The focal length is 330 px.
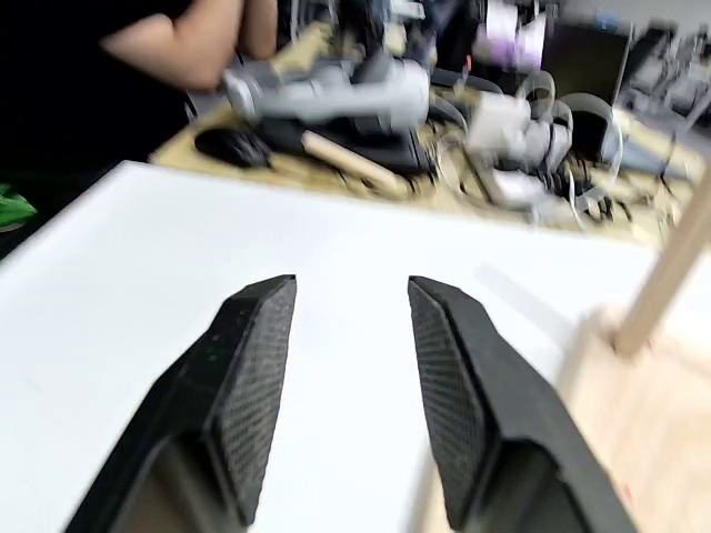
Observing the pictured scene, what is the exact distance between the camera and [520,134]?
494mm

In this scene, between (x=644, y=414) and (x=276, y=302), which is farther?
(x=644, y=414)

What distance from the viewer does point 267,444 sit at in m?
0.072

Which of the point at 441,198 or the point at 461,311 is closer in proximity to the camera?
the point at 461,311

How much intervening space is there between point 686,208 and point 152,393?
0.289 m

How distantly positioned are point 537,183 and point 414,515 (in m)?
0.469

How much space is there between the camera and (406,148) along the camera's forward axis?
0.477m

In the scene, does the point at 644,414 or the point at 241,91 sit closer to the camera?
the point at 644,414

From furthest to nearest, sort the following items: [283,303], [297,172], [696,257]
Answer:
[297,172], [696,257], [283,303]

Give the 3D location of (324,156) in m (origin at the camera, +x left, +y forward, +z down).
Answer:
(0.038, 0.440, -0.157)

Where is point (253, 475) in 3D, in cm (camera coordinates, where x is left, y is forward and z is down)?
(1.9, 6.6, 3.9)

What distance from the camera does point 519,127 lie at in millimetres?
495

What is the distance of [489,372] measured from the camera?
5.8cm

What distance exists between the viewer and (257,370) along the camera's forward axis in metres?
0.066

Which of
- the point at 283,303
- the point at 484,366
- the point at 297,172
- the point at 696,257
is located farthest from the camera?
the point at 297,172

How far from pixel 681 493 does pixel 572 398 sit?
0.072 meters

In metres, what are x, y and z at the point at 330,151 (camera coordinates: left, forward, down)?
(0.031, 0.437, -0.161)

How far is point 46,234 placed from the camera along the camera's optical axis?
289 millimetres

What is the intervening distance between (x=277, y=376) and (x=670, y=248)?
10.39 inches

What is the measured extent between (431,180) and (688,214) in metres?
0.321

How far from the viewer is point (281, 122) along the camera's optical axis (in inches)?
18.22

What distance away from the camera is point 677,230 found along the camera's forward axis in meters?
0.212

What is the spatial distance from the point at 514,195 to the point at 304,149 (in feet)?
0.989
